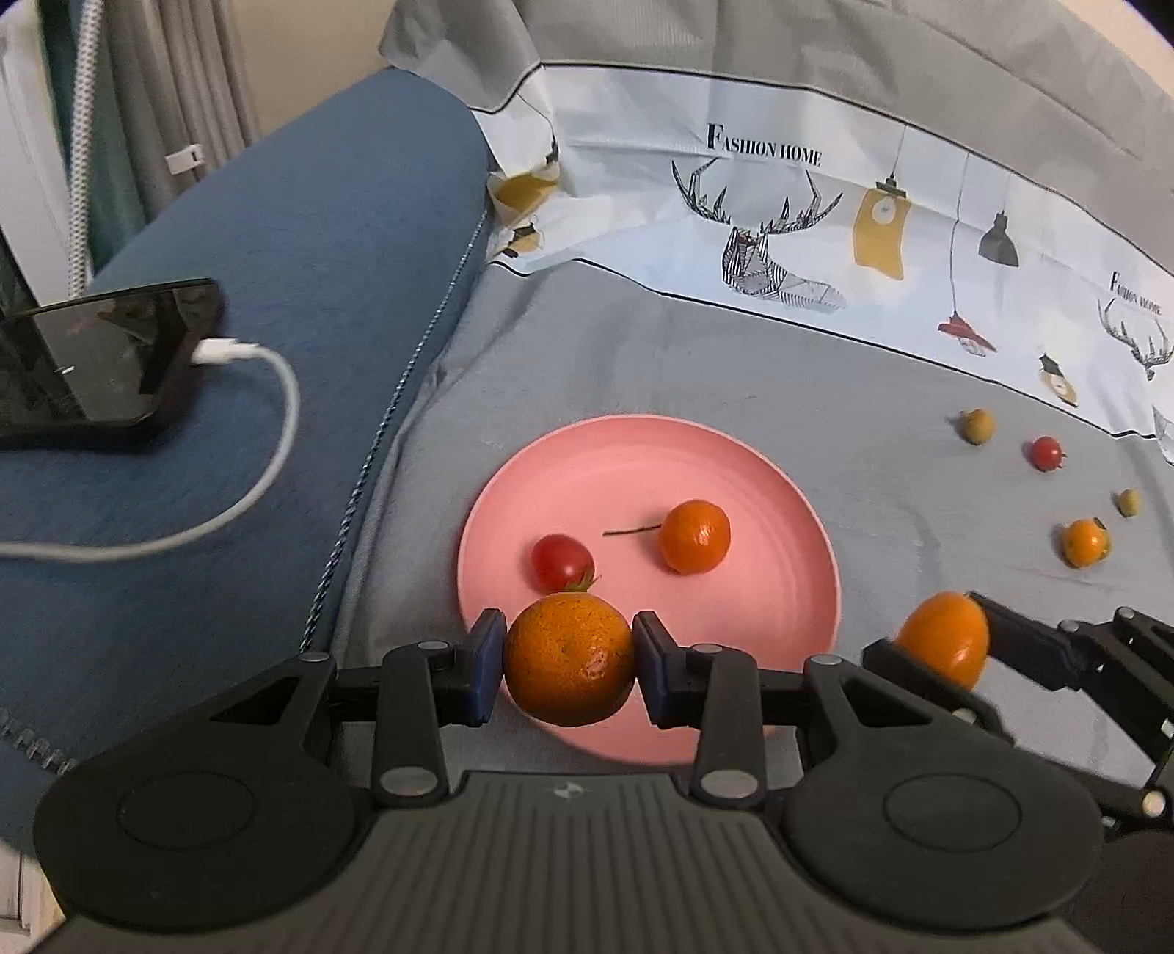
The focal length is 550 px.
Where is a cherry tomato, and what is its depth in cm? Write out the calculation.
Position in the image: (562, 562)
Edges: (529, 567), (593, 558)
Span in the image = sqrt((593 - 529)^2 + (567 - 558)^2) = 65 px
Physical span ≈ 3.2 cm
Distance from the camera = focal length * physical span / span in the image = 550 * 3.2 / 65 = 27.1 cm
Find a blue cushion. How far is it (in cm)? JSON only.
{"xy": [294, 294], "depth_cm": 21.9}
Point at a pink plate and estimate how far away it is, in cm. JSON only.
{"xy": [771, 514], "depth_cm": 30.4}
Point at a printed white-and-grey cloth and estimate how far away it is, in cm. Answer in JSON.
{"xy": [808, 206], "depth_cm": 47.9}
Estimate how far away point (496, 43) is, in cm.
38.3
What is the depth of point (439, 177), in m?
0.34
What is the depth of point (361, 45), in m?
0.56
